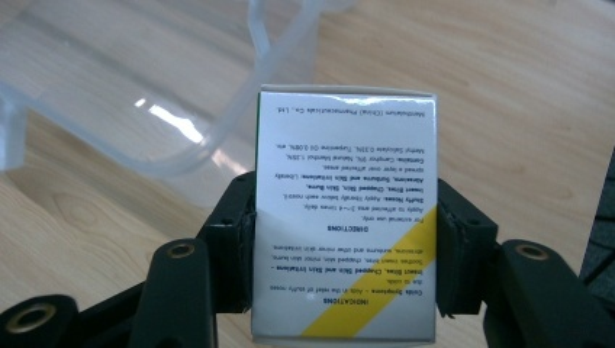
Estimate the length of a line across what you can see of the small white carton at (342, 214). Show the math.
Actual size ≈ 4.5 cm
Opposite edges: (257, 212), (435, 218)
Apparent size = sqrt((435 - 257)^2 + (218 - 212)^2) = 178 px
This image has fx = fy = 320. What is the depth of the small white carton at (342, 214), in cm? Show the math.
Distance = focal length * actual size / apparent size = 320 * 4.5 / 178 = 8.1 cm
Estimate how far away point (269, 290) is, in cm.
7.9
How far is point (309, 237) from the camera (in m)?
0.080
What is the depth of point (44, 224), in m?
0.251
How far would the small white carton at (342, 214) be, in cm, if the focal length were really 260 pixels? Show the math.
Distance = focal length * actual size / apparent size = 260 * 4.5 / 178 = 6.6 cm
